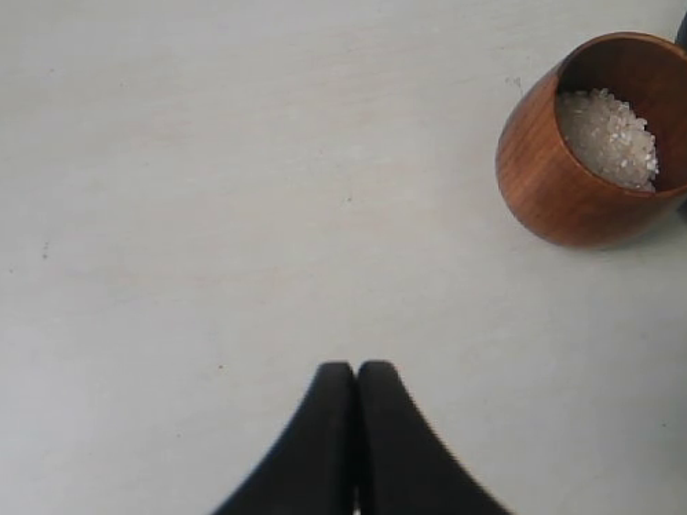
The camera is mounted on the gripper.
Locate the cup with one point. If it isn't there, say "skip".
[570, 187]
